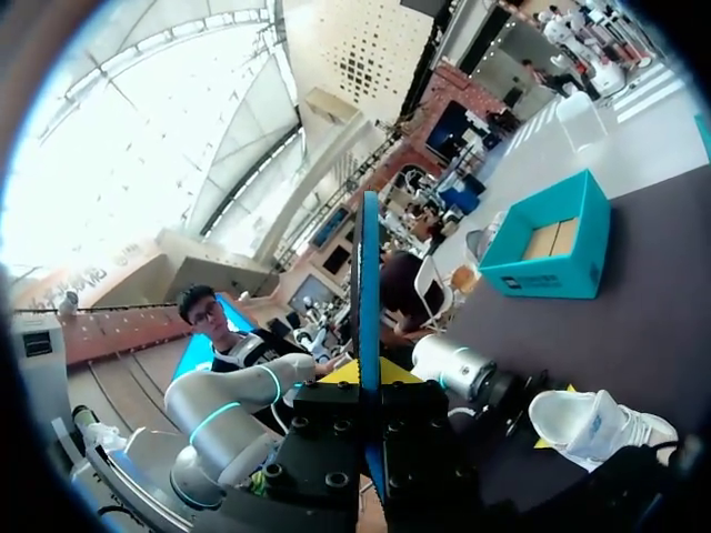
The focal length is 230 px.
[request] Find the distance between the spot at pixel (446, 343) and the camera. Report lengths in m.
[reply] 0.49
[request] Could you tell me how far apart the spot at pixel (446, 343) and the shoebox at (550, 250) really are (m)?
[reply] 0.45
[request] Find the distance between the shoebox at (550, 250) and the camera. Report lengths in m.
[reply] 0.56
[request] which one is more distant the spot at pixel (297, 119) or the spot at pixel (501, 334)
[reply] spot at pixel (297, 119)
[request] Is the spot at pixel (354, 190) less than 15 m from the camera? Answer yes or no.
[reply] yes
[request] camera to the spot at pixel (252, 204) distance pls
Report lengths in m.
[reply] 7.13
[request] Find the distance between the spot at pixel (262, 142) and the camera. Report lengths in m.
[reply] 6.23
